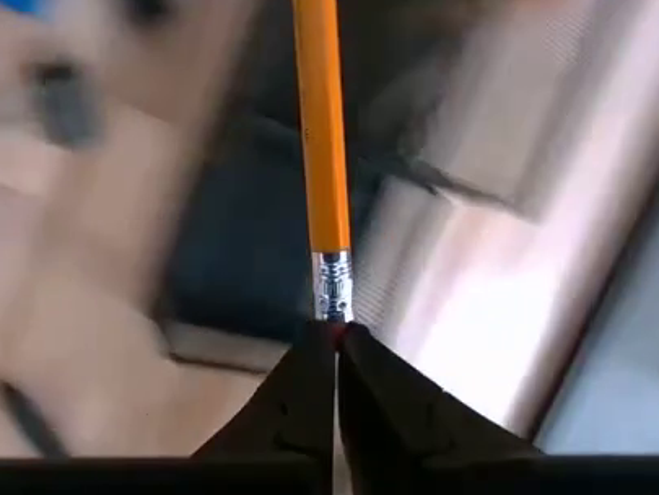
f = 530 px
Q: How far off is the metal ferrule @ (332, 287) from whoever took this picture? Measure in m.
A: 0.101
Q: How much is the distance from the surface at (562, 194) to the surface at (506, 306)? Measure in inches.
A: 3.3
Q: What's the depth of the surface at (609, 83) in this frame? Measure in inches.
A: 14.3
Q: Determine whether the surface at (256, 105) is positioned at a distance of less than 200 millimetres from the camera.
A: no
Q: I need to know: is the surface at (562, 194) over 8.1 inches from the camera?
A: yes
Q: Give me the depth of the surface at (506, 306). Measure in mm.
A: 376
